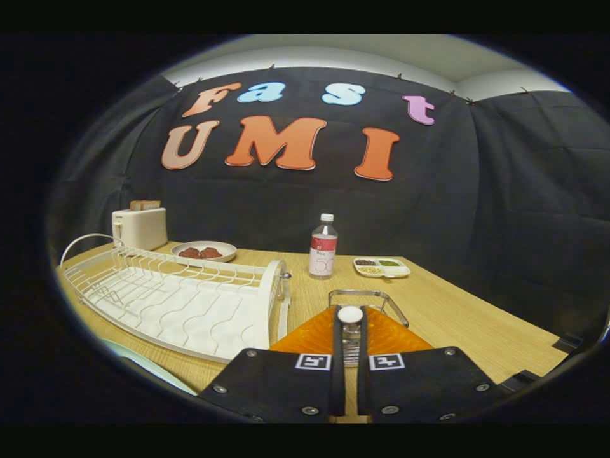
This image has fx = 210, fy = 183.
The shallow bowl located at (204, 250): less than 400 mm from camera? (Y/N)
N
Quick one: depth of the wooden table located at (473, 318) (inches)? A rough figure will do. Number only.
11
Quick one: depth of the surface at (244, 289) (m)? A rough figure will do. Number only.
0.39
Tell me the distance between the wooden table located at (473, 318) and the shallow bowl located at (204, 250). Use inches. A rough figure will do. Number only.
28
